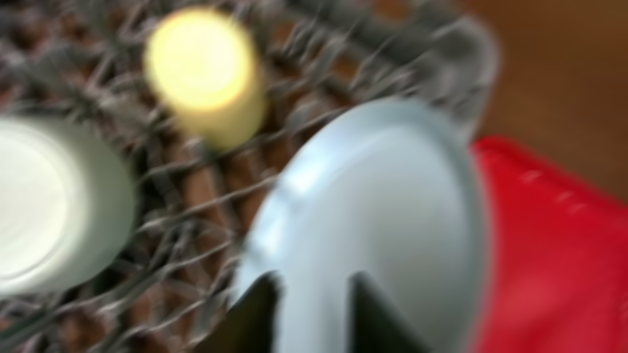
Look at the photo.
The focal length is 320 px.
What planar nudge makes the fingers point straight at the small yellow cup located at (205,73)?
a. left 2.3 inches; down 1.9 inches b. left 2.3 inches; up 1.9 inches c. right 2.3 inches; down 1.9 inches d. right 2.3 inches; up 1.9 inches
b
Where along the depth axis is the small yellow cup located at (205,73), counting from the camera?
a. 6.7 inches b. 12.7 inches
a
